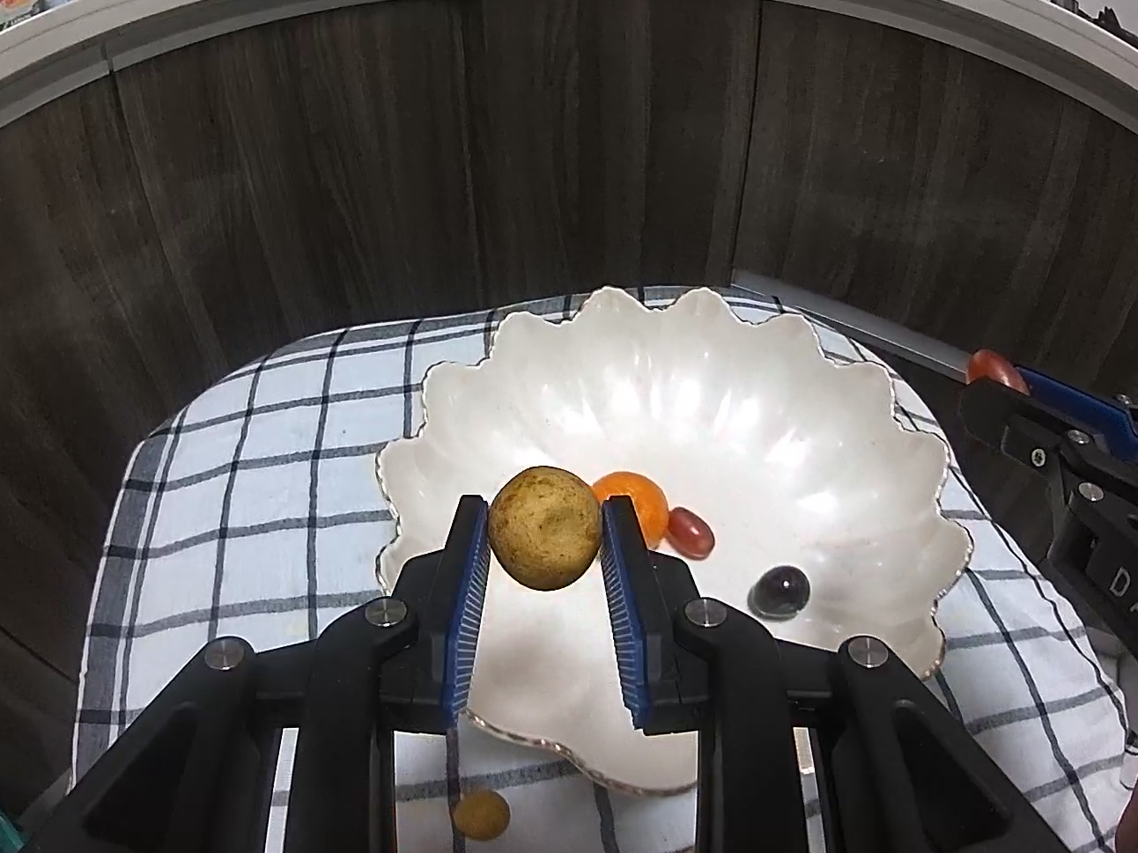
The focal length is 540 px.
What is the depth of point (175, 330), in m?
0.448
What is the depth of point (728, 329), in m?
0.331
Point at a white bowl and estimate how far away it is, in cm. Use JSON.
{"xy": [782, 444], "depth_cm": 31.1}
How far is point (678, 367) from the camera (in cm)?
33.9
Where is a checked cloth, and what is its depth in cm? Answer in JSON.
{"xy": [249, 523], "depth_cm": 28.6}
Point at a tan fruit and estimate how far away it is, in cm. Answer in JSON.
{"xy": [543, 523], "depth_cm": 10.6}
